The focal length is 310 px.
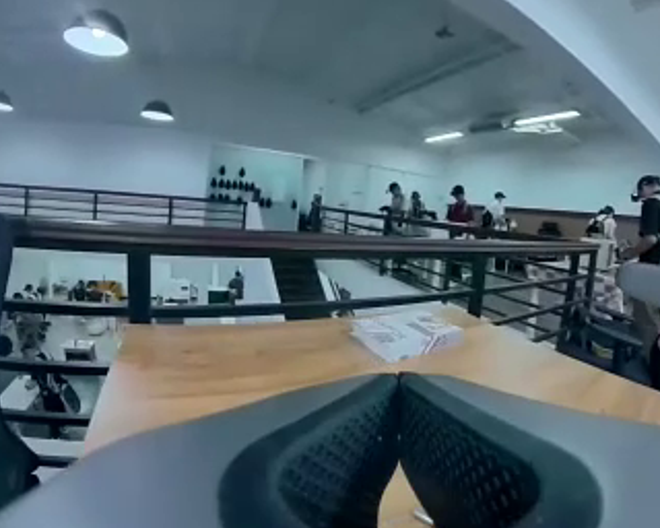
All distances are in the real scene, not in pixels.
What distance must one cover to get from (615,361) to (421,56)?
17.436 ft

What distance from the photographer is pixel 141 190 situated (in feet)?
21.337

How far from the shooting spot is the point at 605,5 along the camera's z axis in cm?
154.6

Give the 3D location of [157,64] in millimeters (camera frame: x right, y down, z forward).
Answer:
(-3842, -4023, 5646)

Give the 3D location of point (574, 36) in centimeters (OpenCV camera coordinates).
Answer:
(165.2, -159.1, 139.6)

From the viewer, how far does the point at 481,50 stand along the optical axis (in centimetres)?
378.3

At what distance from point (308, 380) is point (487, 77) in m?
5.891

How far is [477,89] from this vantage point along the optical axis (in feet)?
16.447

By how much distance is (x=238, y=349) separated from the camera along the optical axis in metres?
0.727

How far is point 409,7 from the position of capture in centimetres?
325.2

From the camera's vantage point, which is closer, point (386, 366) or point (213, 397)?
point (213, 397)

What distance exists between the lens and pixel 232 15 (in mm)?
4056

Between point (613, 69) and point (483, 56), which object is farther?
point (483, 56)

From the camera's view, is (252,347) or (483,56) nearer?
(252,347)

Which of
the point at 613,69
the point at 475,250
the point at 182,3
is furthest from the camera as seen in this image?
the point at 182,3

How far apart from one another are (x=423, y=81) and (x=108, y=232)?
19.483ft

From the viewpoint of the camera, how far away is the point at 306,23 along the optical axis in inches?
162.40

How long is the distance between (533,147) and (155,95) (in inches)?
323.77

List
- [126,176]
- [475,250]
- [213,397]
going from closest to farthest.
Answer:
[213,397] < [475,250] < [126,176]

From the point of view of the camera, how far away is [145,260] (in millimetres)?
889

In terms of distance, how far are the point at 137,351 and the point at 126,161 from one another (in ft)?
23.837

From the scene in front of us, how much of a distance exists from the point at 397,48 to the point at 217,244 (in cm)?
515.7

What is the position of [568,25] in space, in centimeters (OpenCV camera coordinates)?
(158.0, -163.9, 136.3)
